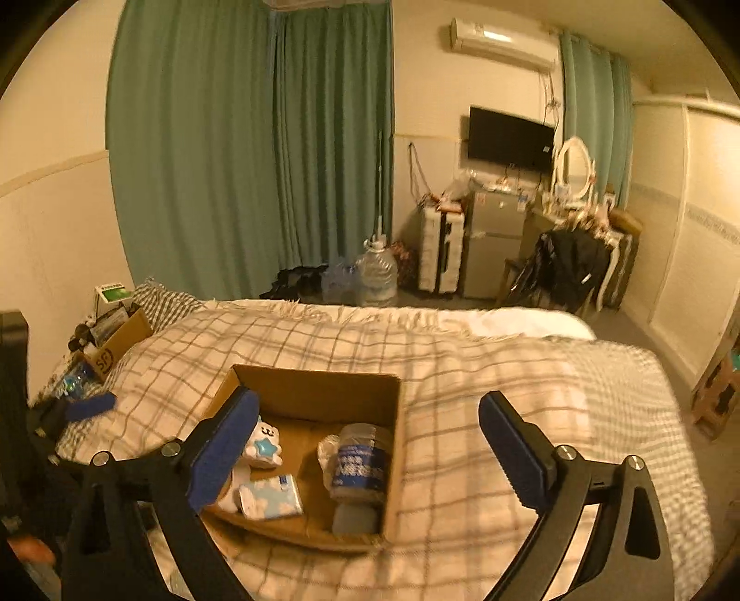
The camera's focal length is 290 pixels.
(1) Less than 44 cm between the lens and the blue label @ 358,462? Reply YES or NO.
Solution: YES.
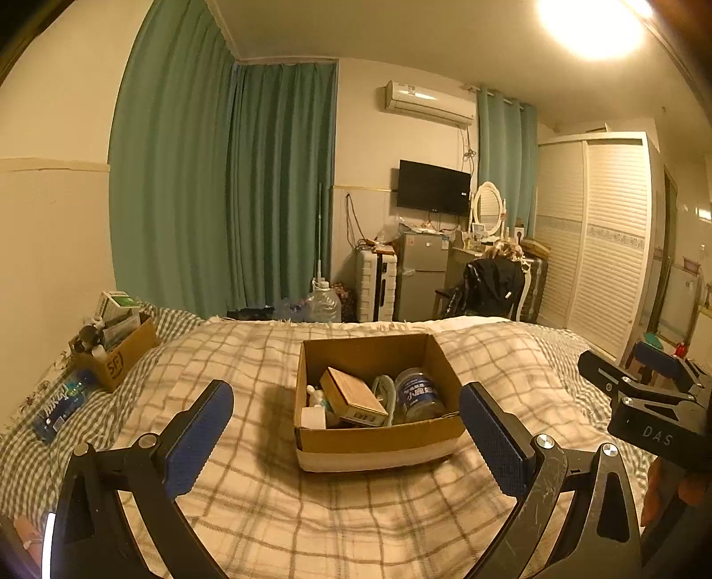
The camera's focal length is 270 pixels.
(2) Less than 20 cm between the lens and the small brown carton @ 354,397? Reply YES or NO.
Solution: NO.
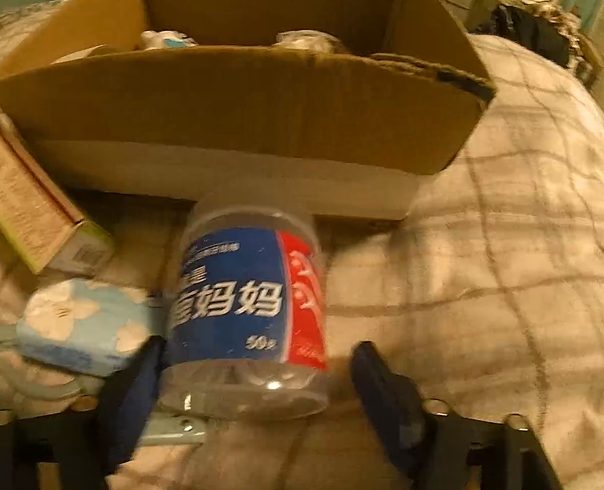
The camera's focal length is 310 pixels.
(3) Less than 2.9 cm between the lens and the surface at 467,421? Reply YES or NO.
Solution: NO.
